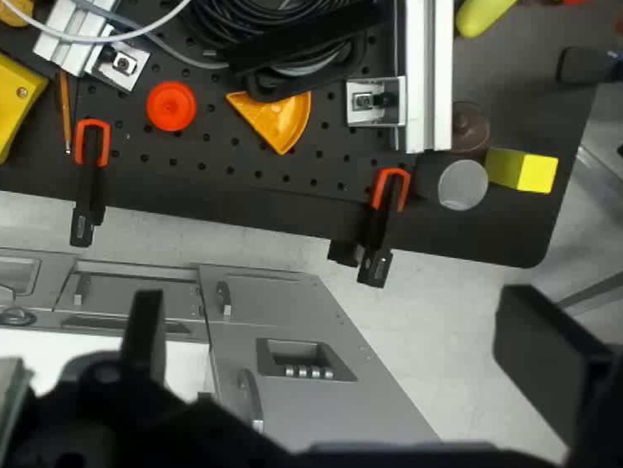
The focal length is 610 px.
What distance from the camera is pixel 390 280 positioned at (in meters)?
1.439

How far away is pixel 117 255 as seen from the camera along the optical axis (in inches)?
49.68

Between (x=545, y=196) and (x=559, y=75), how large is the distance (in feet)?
0.363

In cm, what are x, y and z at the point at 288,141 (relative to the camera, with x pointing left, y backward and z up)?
(2.1, -54.5, 8.2)

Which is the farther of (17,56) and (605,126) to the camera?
(605,126)

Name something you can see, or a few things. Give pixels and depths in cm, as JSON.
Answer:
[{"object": "black pegboard table", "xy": [207, 210], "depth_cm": 56.0}]

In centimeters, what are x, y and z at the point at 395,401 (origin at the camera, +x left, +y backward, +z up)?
(-10.8, -82.5, -22.0)

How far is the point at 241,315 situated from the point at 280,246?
0.342m

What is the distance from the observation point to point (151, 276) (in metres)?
1.190

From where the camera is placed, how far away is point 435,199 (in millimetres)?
559

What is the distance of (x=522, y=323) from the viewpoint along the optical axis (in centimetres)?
15.8

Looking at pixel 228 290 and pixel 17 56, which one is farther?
pixel 228 290

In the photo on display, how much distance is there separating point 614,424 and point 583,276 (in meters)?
1.556

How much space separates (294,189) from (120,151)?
0.529ft

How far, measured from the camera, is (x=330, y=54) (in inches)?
20.33

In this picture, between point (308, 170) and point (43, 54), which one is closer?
point (43, 54)

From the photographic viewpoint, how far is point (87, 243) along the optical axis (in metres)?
0.515

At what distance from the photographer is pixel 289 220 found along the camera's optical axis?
57.9cm
